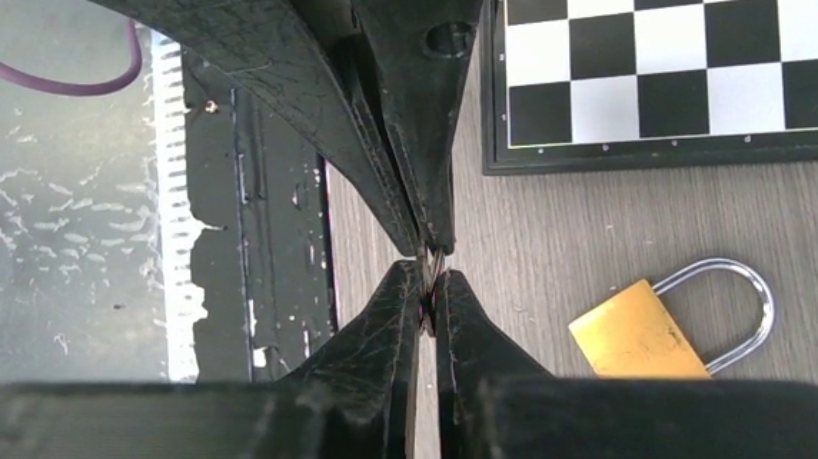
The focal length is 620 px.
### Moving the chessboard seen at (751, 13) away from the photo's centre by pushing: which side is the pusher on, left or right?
left

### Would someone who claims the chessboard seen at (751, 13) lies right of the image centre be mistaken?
no

